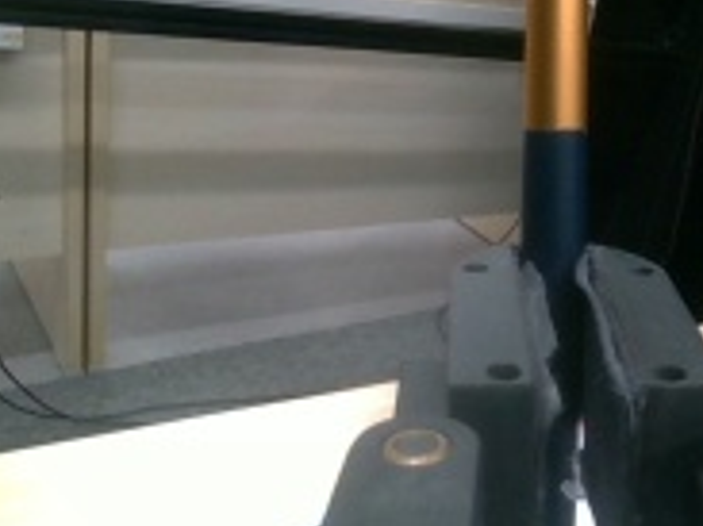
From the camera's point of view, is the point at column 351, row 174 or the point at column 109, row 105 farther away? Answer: The point at column 351, row 174.
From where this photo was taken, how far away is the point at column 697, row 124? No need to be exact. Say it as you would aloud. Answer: One hundred forty-one centimetres.
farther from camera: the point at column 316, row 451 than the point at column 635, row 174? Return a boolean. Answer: False
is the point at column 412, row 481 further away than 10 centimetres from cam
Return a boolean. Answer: False
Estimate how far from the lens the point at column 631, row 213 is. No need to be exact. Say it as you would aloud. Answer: One hundred forty-nine centimetres.
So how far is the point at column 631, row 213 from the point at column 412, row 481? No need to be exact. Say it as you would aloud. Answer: One hundred fifty-two centimetres.
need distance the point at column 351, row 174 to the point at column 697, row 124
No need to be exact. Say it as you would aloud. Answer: Sixty-eight centimetres.
